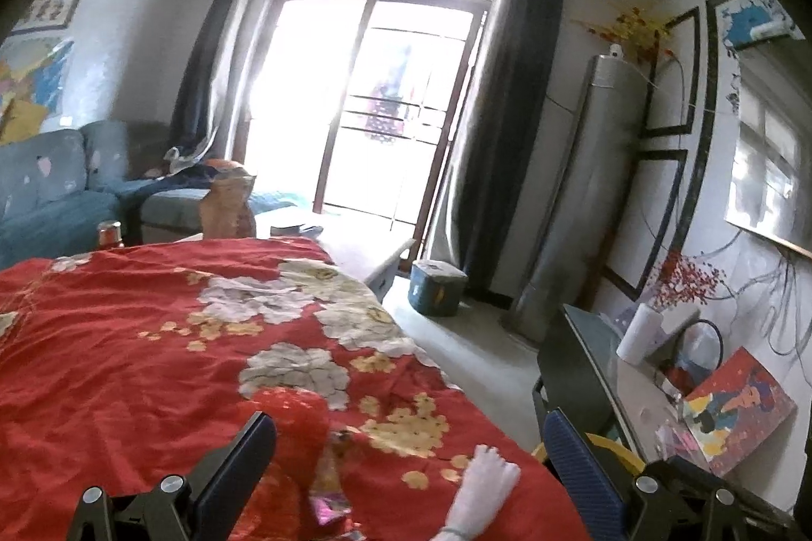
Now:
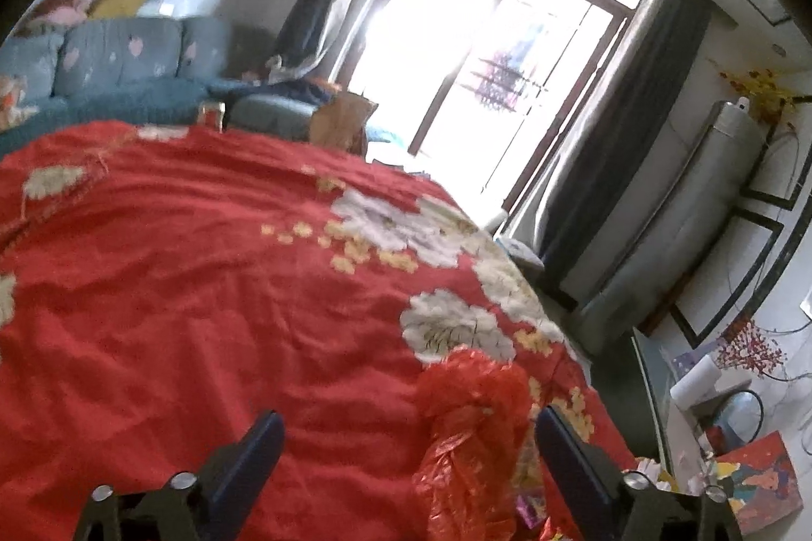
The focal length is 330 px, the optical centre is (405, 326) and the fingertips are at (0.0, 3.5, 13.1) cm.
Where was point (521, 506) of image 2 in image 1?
[317, 507]
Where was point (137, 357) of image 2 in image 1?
[66, 441]
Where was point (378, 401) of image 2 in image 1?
[212, 443]
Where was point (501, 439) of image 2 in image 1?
[291, 455]
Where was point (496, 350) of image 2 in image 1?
[328, 382]
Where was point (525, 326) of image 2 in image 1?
[364, 352]
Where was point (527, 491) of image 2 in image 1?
[326, 495]
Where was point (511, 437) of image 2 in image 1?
[302, 453]
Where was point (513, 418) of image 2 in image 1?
[307, 438]
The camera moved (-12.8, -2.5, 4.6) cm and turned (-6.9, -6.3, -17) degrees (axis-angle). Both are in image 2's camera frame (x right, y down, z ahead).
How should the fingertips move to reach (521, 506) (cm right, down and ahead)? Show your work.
In image 1: (317, 507)
Lens distortion: too large to triangulate
Depth by eye ≈ 15.5 cm
Right of the camera ≈ 6.4 cm
Down from the camera ≈ 10.0 cm
From the fingertips = (right, down, depth) − fingertips = (6.4, 10.0, 15.5) − (0.0, 3.5, 13.1) = (6.4, 6.5, 2.4) cm
Is that point where the fingertips would close? no
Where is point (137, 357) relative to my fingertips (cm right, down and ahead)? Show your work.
In image 1: (66, 441)
Lens distortion: large, but it mostly cancels out here
Corrected for the turn = (66, 441) rotated by (6.9, 6.3, 17) degrees = (127, 303)
Disparity in y = 303 − 357 = -54 px
Pixels from centre = 303 − 326 = -23 px
Depth = (focal length × move down − pixels from centre × move ahead) ÷ disparity = (330 × (-2.5) − (-23) × 4.6) ÷ (-54) = (-825 − (-105.8)) ÷ (-54) = -719.2 ÷ (-54) = 13.3 cm
Right of the camera ≈ -14.5 cm
Down from the camera ≈ 1.7 cm
From the fingertips = (right, down, depth) − fingertips = (-14.5, 1.7, 13.3) − (0.0, 3.5, 13.1) = (-14.5, -1.8, 0.2) cm
Is that point where the fingertips would close? no
